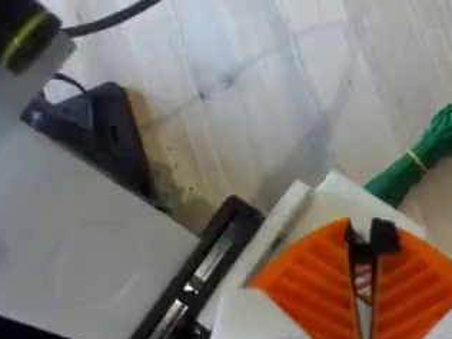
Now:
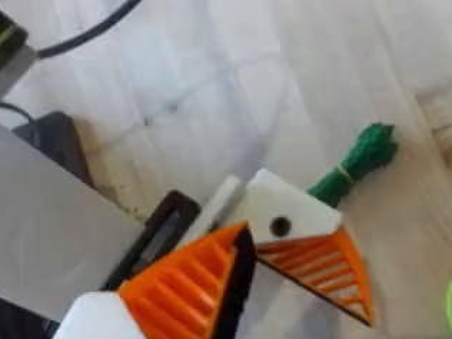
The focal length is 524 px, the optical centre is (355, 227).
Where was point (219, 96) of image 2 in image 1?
[280, 68]
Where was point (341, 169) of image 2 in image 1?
[412, 155]
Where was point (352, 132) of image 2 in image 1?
[425, 111]
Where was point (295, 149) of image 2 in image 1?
[361, 130]
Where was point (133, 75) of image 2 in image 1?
[189, 43]
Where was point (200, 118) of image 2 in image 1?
[259, 92]
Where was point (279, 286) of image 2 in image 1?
hidden
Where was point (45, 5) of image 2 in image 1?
out of view
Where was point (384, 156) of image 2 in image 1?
out of view
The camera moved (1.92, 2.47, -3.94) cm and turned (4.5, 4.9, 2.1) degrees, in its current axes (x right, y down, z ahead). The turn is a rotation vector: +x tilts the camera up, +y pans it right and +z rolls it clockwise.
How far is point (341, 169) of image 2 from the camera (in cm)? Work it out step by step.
Match in image 1: (412, 155)
Lens distortion: small
Without the rotation = (412, 155) rotated by (-4.5, -4.9, -2.1) degrees = (365, 196)
Shift in y = 196 − 169 = 27 px
Pixels from centre = 196 − 227 = -31 px
Depth = (focal length × move down − pixels from centre × move ahead) / shift = (524 × 2.47 − (-31) × (-3.94)) / 27 = (1294.28 − 122.14) / 27 = 1172.14 / 27 = 43.4 cm
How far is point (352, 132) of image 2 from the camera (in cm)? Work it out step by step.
Match in image 1: (425, 111)
Lens distortion: small
Without the rotation = (425, 111) rotated by (-4.5, -4.9, -2.1) degrees = (376, 153)
Shift in x = 376 − 352 = 24 px
Pixels from centre = 376 − 355 = 21 px
Depth = (focal length × move right − pixels from centre × move ahead) / shift = (524 × 1.92 − 21 × (-3.94)) / 24 = (1006.08 − (-82.74)) / 24 = 1088.82 / 24 = 45.4 cm
